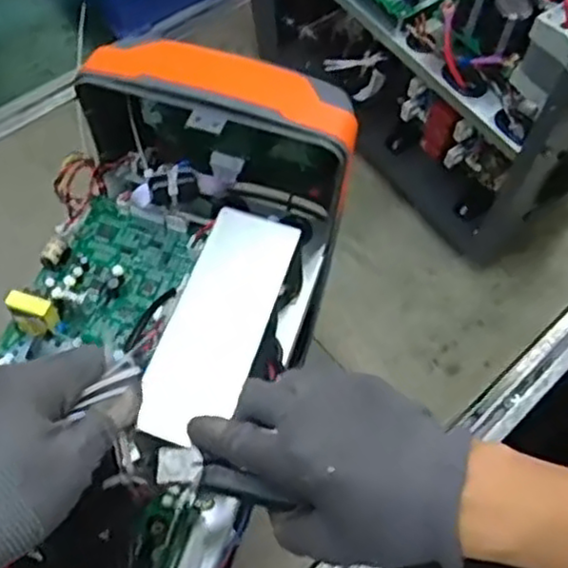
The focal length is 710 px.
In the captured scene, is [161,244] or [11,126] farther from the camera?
[11,126]

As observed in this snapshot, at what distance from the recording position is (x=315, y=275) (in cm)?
55.8

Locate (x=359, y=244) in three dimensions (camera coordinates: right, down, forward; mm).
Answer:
(87, -47, 818)

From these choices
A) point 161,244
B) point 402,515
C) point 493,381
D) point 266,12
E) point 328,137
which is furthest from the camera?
point 266,12

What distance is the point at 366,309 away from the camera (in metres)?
0.788

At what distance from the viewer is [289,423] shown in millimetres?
349

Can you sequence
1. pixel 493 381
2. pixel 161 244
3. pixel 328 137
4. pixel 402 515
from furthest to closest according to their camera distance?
pixel 493 381 → pixel 161 244 → pixel 328 137 → pixel 402 515

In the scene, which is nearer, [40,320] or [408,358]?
[40,320]

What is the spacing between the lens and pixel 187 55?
1.629ft

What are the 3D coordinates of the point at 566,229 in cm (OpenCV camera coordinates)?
(33.9, -6.6, 84.2)

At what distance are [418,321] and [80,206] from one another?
1.348 feet

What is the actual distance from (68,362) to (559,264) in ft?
2.047

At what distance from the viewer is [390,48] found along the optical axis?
69.2 centimetres

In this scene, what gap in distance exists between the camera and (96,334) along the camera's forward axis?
49.9 centimetres

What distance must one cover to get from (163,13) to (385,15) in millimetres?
413

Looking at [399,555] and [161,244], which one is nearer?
[399,555]

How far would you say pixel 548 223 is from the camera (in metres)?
0.862

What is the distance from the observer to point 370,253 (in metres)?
0.817

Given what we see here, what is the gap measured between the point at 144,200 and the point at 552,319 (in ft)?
1.477

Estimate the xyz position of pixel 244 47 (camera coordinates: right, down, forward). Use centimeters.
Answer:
(-5.6, -34.1, 99.1)

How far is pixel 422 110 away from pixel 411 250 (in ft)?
0.543

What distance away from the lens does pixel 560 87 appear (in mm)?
544

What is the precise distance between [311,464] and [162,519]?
0.495ft
